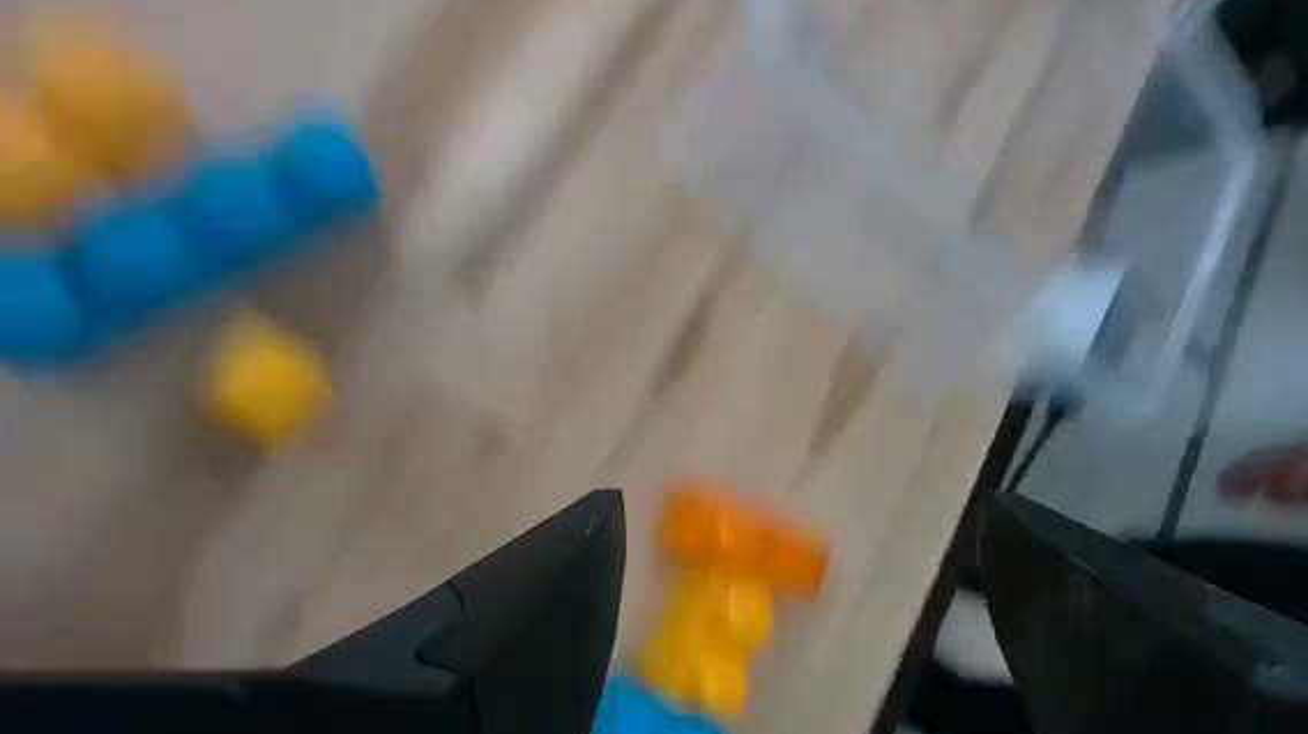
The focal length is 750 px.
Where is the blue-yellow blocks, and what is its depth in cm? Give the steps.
Position in the image: (162, 208)
Edges: (150, 190), (202, 295)
Size in pixels = √((202 - 150)² + (295 - 190)²) = 117 px
True size ≈ 3.6 cm
Distance from the camera = focal length · true size / size in pixels = 750 · 3.6 / 117 = 23.1 cm
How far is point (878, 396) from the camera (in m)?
0.43
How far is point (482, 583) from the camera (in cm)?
7.4
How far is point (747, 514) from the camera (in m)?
0.36
